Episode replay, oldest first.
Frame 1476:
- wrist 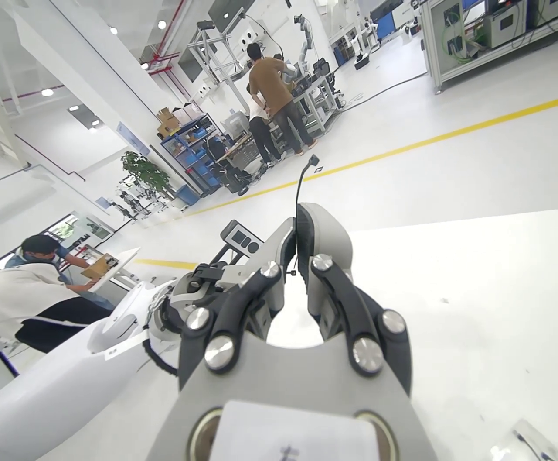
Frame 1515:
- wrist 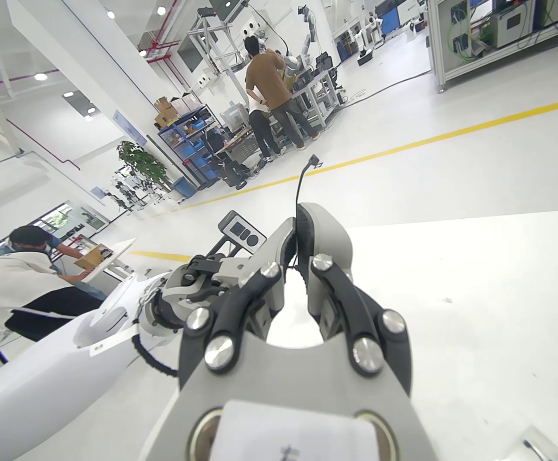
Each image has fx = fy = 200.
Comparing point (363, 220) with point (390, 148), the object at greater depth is point (390, 148).
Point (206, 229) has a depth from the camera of two hundred ninety-two centimetres.
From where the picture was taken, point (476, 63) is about two hundred eight centimetres away.
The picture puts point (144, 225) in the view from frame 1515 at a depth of four hundred ninety-two centimetres.
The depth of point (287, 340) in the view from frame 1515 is forty centimetres.
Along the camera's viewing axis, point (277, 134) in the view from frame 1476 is four hundred three centimetres out.
